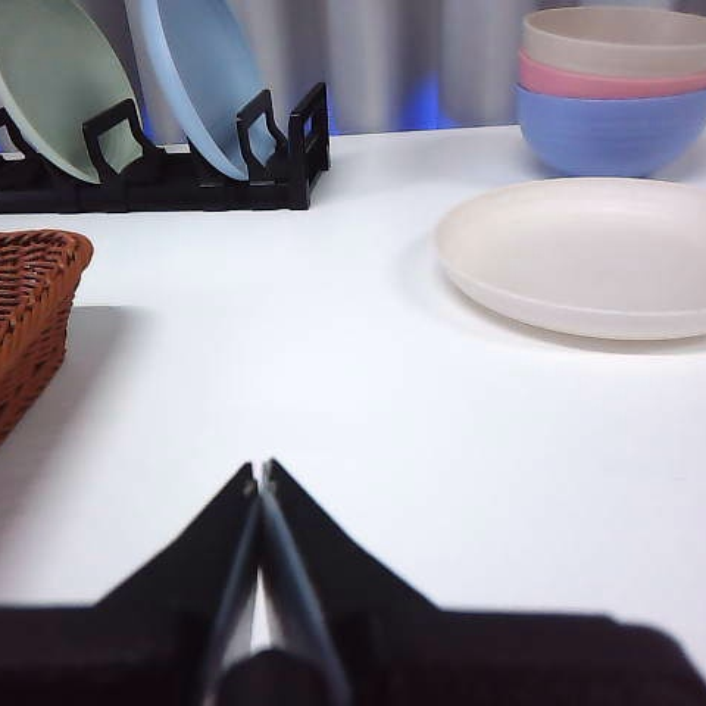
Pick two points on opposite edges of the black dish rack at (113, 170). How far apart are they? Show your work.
Real size ≈ 9.3 cm
Edge pixels: (109, 109), (116, 210)
Apparent size = √((116 - 109)² + (210 - 109)²) = 101 px
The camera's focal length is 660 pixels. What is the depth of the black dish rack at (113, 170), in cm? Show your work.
Distance from the camera = focal length × real size / apparent size = 660 × 9.3 / 101 = 60.8 cm
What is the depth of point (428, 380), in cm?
33.6
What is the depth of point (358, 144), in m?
0.716
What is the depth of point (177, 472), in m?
0.298
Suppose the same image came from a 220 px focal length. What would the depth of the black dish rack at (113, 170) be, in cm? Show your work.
Distance from the camera = focal length × real size / apparent size = 220 × 9.3 / 101 = 20.3 cm
